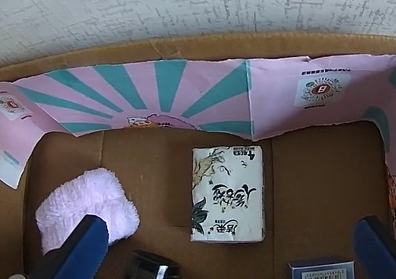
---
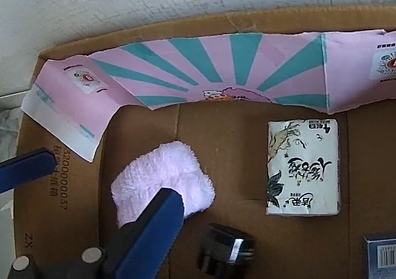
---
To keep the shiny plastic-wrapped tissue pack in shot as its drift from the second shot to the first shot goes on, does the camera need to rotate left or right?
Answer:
left
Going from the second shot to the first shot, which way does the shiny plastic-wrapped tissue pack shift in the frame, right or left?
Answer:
left
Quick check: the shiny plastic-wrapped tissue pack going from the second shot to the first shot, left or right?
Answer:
left
